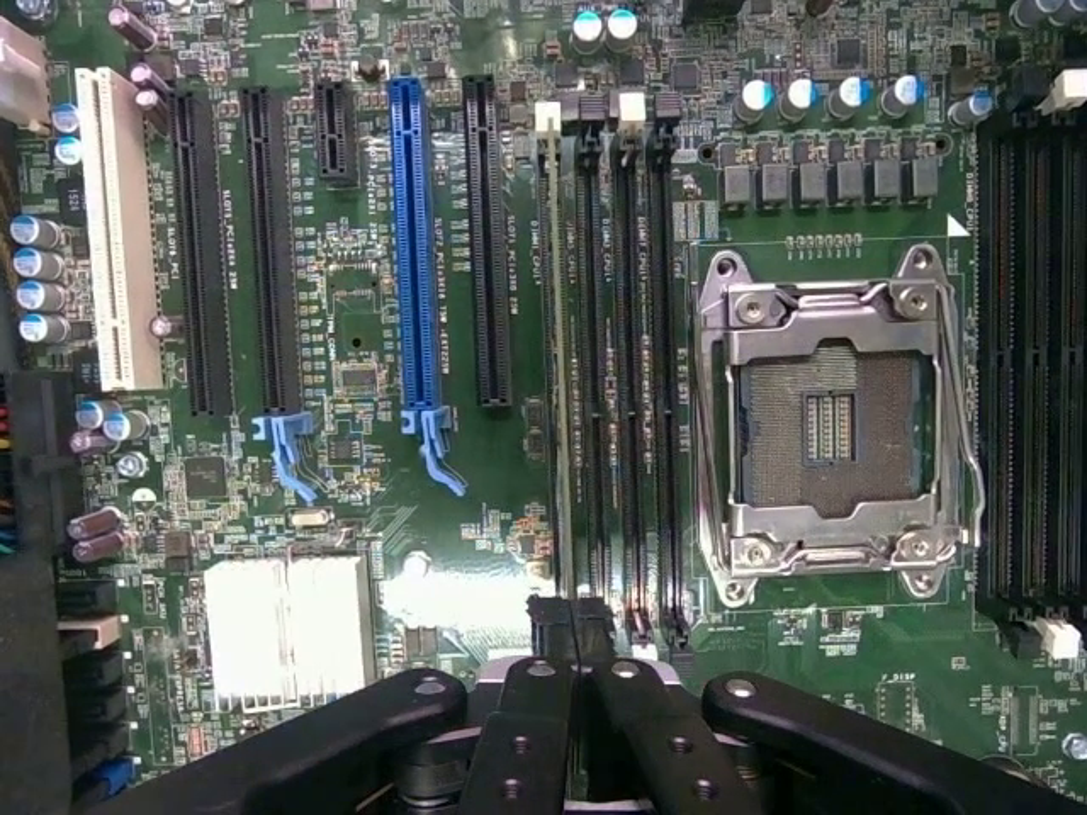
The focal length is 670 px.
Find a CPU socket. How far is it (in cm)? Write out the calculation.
Position in the image: (833, 425)
Edge pixels: (830, 283), (843, 571)
Span in pixels = √((843 - 830)² + (571 - 283)²) = 288 px
Physical span ≈ 8.3 cm
Depth = focal length × physical span / span in pixels = 670 × 8.3 / 288 = 19.3 cm
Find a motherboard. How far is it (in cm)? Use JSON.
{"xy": [428, 314], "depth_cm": 18.6}
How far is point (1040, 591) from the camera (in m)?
0.192
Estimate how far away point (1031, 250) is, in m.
0.185
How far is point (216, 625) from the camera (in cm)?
19.0
